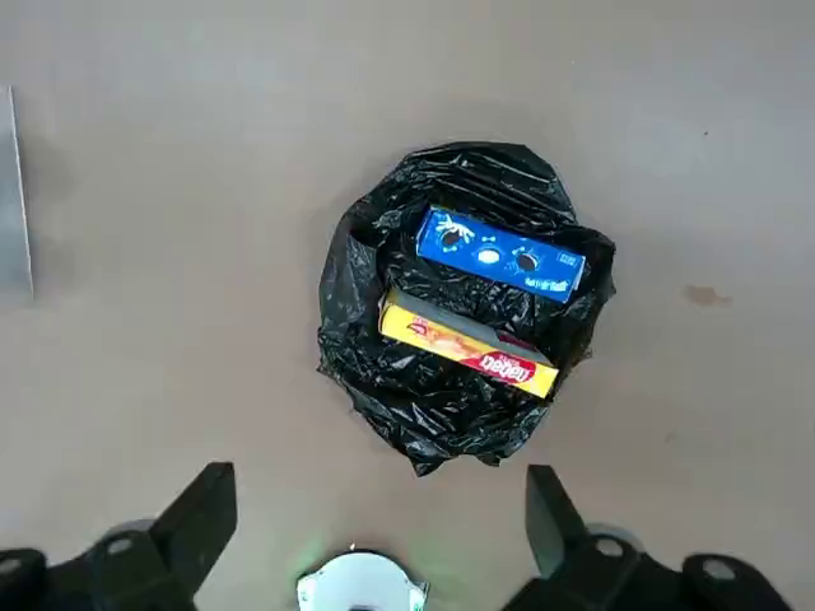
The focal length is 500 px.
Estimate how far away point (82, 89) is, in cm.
51.2
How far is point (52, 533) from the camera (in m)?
0.69
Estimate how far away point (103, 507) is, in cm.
68.3
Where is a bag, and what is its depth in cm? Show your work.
Position in the image: (420, 407)
Edge pixels: (353, 402), (571, 202)
Size in the image = √((571 − 353)² + (402 − 202)²) = 296 px
Physical size ≈ 33.5 cm
Depth = focal length × physical size ÷ size in the image = 500 × 33.5 ÷ 296 = 56.6 cm
